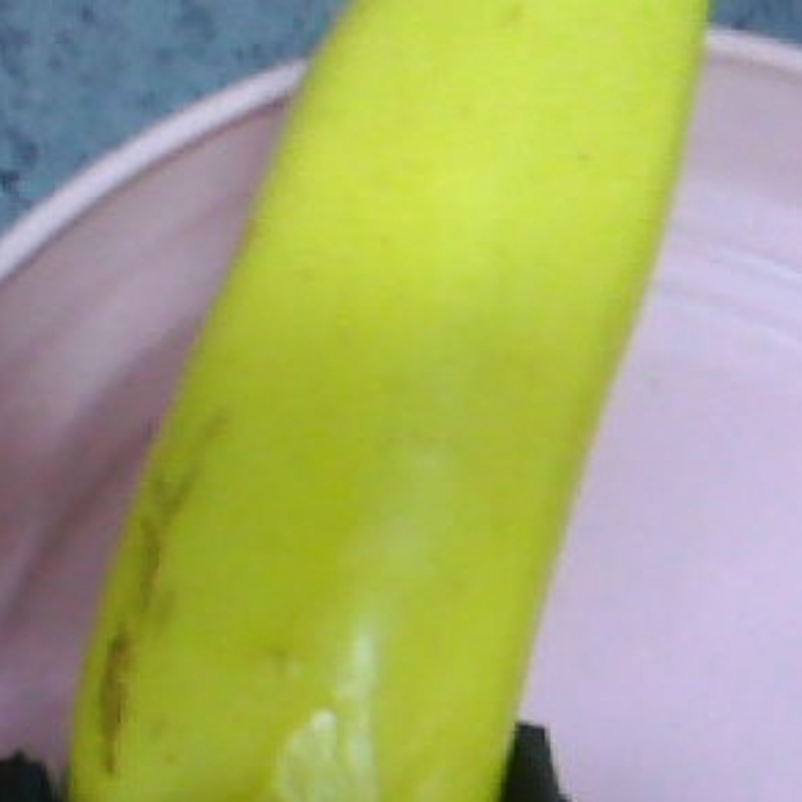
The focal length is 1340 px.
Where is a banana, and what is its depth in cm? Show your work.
Position in the image: (296, 710)
Endpoints: (109, 581), (523, 662)
Size in pixels = sqrt((523 - 109)**2 + (662 - 581)**2) = 422 px
Actual size ~ 3.5 cm
Depth = focal length * actual size / size in pixels = 1340 * 3.5 / 422 = 11.1 cm
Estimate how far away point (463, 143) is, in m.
0.112
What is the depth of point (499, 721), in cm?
11.2
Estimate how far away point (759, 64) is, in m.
0.150
